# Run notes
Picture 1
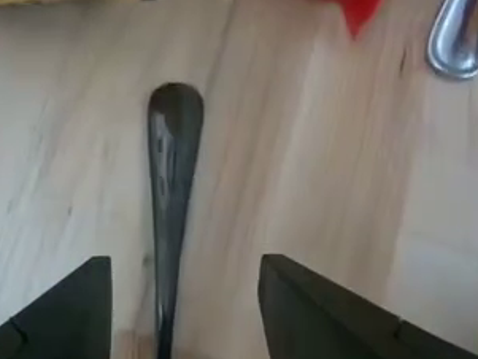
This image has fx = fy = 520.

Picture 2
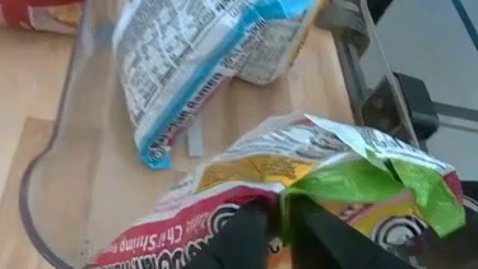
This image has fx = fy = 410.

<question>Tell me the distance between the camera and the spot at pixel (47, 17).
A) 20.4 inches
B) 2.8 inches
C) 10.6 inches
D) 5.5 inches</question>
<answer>C</answer>
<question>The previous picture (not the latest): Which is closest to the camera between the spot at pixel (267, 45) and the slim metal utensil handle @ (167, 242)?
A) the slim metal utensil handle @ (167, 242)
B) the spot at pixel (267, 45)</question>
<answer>A</answer>
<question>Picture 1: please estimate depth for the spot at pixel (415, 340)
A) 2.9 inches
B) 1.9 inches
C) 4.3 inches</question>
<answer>A</answer>
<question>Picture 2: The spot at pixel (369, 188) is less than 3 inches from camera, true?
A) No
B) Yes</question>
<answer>A</answer>
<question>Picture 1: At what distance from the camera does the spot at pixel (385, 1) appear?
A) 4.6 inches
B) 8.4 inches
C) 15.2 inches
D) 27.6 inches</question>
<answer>B</answer>
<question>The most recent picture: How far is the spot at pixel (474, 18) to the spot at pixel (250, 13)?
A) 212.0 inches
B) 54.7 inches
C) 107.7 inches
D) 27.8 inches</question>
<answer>C</answer>
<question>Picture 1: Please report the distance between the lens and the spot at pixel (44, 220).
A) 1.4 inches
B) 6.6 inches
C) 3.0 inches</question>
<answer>B</answer>
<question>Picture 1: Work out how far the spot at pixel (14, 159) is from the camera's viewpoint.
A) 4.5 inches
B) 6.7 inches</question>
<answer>B</answer>
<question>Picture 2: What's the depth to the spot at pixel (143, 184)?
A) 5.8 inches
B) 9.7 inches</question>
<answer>B</answer>
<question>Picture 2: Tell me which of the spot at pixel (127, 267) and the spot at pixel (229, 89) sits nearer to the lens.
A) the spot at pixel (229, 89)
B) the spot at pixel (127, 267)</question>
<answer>B</answer>
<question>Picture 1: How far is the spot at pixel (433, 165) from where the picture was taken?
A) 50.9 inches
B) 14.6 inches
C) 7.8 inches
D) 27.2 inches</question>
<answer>C</answer>
